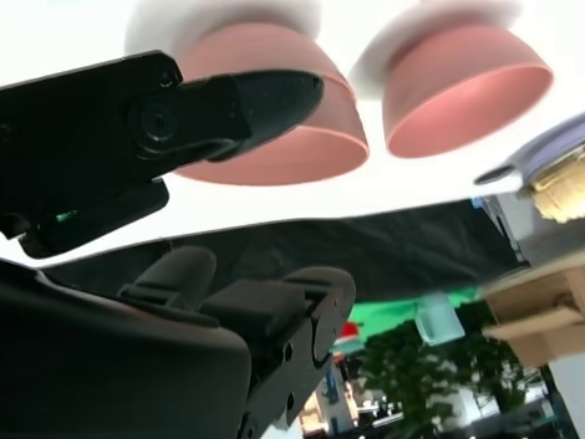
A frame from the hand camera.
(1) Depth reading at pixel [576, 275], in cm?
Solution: About 194.4 centimeters.
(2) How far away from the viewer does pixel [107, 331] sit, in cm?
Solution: About 6.5 centimeters.
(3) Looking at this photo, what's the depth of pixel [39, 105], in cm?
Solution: About 7.2 centimeters.
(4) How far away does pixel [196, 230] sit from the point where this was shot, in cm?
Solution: About 58.1 centimeters.
